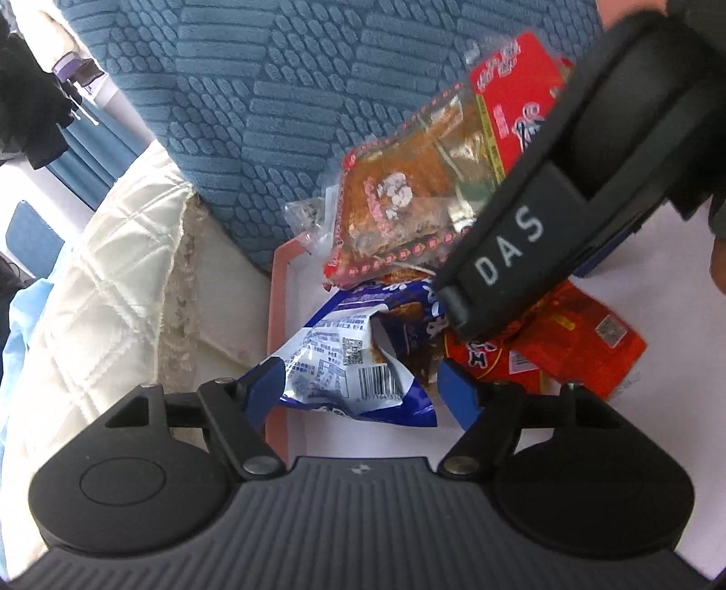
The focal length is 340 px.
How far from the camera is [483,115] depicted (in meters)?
0.137

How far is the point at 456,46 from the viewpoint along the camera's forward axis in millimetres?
198

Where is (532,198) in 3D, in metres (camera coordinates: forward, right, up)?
(0.068, 0.038, 0.020)

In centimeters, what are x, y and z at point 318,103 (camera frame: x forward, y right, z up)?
(22.1, -3.1, 13.5)

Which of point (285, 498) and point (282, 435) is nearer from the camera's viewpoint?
point (285, 498)

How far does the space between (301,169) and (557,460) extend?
0.252m

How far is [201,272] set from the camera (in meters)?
0.209

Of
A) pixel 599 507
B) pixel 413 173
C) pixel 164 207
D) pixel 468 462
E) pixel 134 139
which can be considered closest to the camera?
pixel 599 507

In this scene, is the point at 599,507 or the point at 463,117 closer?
the point at 599,507

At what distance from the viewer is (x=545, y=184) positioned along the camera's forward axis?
6.4 centimetres

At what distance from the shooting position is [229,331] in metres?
0.208

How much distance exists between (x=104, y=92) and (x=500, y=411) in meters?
2.562

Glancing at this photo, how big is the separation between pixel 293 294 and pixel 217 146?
0.126 m

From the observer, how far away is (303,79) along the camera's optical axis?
0.663 ft

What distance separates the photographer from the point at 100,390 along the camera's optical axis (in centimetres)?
11.3

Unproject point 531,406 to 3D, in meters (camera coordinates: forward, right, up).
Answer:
(0.084, 0.048, -0.033)

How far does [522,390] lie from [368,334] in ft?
0.206

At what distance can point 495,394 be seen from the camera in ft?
0.306

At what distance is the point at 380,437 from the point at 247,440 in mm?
106

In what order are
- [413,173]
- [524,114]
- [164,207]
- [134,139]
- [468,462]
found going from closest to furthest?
[468,462] → [524,114] → [413,173] → [164,207] → [134,139]

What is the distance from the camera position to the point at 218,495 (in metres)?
0.049

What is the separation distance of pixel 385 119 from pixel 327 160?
55mm

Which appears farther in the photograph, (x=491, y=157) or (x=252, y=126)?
(x=252, y=126)
